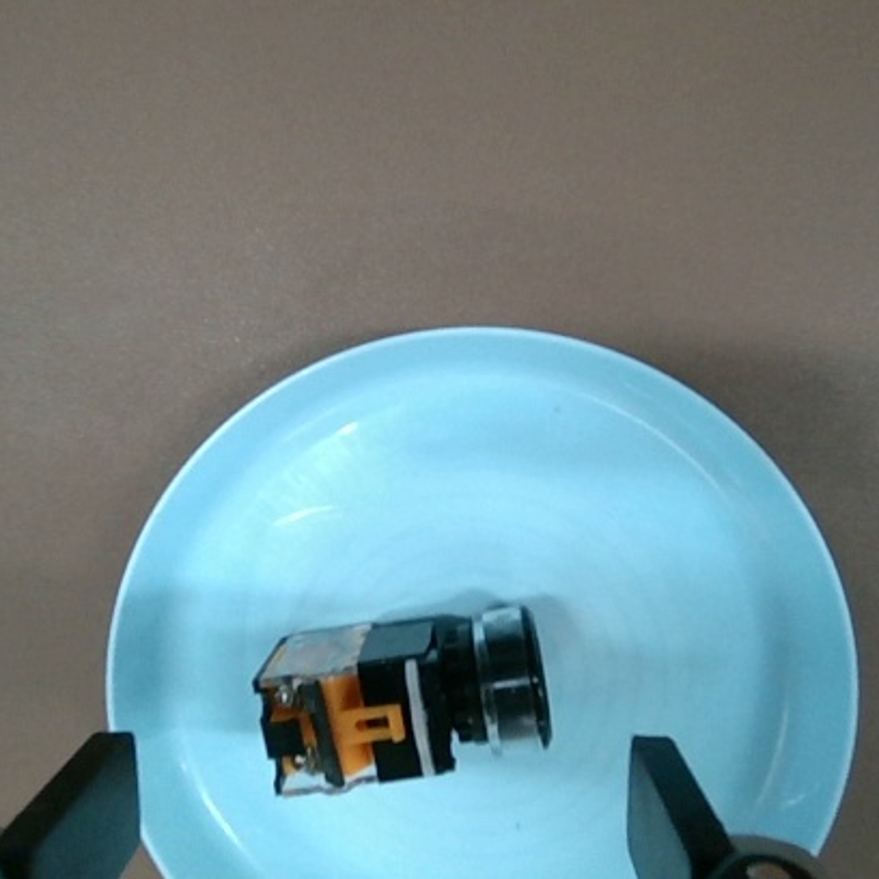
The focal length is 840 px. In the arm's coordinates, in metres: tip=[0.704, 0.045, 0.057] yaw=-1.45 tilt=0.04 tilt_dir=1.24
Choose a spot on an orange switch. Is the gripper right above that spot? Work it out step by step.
Orange switch: pixel (397, 703)
Going straight down, the gripper lands at: (394, 731)
Offset right in the image: about 0.001 m
Offset up in the image: about 0.007 m
Image right, in the arm's axes = (cos(yaw), sin(yaw)) = (cos(-1.45), sin(-1.45)) = (0.121, -0.993)
Image up, in the arm's axes = (-sin(yaw), cos(yaw)) = (0.993, 0.121)
Move = offset right * image right + offset up * image up = 0.001 * (0.121, -0.993) + 0.007 * (0.993, 0.121) = (0.007, 0.000) m
Goal = tip + move = (0.704, 0.045) + (0.007, 0.000) = (0.711, 0.045) m
Distance to move = sqrt(0.007^2 + 0.000^2) = 0.007 m
Lined up (within 0.02 m)? 0.007 < 0.02, so yes
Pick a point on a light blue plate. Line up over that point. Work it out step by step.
Light blue plate: pixel (494, 481)
Going straight down, the gripper lands at: (394, 731)
Offset right in the image: about 0.025 m
Offset up in the image: about 0.054 m
Image right, in the arm's axes = (cos(yaw), sin(yaw)) = (cos(-1.45), sin(-1.45)) = (0.121, -0.993)
Image up, in the arm's axes = (-sin(yaw), cos(yaw)) = (0.993, 0.121)
Move = offset right * image right + offset up * image up = 0.025 * (0.121, -0.993) + 0.054 * (0.993, 0.121) = (0.057, -0.018) m
Goal = tip + move = (0.704, 0.045) + (0.057, -0.018) = (0.761, 0.027) m
Distance to move = sqrt(0.057^2 + (-0.018)^2) = 0.060 m
Lined up before the move (within 0.02 m)? 0.060 >= 0.02, so no
